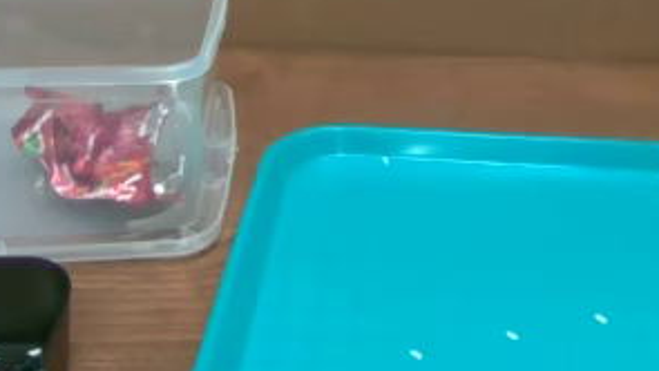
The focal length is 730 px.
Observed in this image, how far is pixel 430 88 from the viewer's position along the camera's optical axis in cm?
55.7

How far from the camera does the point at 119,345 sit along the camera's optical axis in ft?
1.099

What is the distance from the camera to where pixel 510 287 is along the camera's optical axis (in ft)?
1.182

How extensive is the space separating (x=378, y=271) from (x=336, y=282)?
23mm

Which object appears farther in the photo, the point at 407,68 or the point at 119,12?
the point at 407,68

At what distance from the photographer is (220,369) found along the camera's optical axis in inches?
12.20

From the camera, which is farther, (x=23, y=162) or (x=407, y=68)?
(x=407, y=68)

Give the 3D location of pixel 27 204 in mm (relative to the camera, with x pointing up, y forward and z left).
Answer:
(-9, 375, 148)

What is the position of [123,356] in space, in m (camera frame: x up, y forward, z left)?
(-0.074, 0.330, 0.088)

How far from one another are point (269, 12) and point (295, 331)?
335mm

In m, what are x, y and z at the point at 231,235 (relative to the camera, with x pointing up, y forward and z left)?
(-0.026, 0.400, 0.052)

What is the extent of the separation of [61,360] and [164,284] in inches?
2.72

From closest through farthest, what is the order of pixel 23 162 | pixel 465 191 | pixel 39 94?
pixel 39 94 → pixel 23 162 → pixel 465 191

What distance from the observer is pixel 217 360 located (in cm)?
31.1

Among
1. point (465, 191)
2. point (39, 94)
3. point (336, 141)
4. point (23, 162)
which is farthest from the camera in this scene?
point (336, 141)

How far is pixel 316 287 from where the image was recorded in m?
0.361

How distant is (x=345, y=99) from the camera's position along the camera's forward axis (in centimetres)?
53.6

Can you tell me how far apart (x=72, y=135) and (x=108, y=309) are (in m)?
0.083

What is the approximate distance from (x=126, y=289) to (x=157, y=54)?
202mm

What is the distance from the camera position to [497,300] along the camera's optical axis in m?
0.353

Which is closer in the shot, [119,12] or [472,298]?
[472,298]

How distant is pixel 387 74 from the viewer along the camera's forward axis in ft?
1.886

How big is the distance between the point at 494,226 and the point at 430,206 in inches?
1.55
